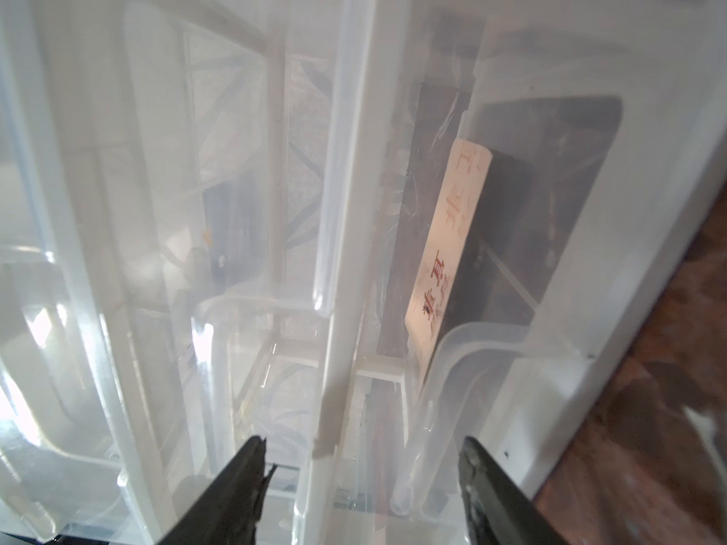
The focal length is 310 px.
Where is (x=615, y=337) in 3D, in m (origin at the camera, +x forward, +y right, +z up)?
(0.082, 0.066, -0.016)

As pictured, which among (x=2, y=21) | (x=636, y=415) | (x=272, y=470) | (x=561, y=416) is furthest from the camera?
(x=272, y=470)

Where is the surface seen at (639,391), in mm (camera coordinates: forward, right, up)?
(74, 65, -26)

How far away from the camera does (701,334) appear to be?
0.206 ft

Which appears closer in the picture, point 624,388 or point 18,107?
point 18,107

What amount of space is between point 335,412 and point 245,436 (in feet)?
0.40

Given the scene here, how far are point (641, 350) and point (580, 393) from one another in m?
0.02

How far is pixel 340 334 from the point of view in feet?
0.25

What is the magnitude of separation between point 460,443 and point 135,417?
12.3 centimetres

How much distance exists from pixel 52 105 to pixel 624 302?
13.4 centimetres

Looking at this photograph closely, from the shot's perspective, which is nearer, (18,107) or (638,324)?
(18,107)

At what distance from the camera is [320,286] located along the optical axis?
0.255 ft

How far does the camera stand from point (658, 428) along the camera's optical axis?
0.224ft

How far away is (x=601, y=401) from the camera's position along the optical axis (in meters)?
0.08

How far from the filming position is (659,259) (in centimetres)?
7.3

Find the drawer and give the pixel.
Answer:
[489, 368]

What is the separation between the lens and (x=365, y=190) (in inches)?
2.50

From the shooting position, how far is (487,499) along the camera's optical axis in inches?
2.91
